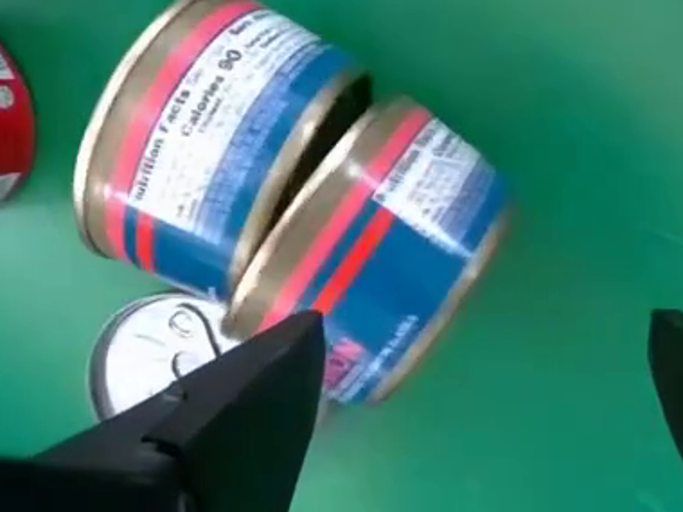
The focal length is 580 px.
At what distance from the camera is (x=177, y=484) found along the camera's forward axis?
0.061 m

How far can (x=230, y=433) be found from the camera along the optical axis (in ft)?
0.234

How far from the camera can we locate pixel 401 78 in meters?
0.194

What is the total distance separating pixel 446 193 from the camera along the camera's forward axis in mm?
135

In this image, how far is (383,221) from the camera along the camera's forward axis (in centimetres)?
13.1

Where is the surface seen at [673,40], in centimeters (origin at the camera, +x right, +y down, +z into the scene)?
(10.0, -6.6, 16.1)

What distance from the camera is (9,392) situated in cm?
29.8

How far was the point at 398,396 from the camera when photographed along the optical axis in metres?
0.230

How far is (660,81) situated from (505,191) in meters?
0.069

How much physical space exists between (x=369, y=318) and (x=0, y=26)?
0.201 meters

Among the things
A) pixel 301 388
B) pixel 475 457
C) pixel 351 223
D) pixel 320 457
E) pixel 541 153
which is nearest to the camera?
pixel 301 388

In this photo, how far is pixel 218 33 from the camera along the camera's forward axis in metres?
0.138

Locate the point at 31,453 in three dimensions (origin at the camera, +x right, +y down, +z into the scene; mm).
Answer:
(-146, 94, 306)

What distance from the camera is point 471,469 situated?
0.228 metres

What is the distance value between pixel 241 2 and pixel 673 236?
148 mm

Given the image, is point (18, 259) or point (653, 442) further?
point (18, 259)

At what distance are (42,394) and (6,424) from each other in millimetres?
31

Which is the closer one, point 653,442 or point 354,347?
point 354,347

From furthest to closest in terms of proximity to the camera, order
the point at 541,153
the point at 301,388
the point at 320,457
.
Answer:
the point at 320,457 → the point at 541,153 → the point at 301,388

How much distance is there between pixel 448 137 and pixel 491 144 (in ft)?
0.177

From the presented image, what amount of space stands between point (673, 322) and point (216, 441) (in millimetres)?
74

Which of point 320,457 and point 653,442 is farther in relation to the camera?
point 320,457

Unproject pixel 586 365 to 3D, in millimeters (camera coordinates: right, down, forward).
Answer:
(88, 40, 200)
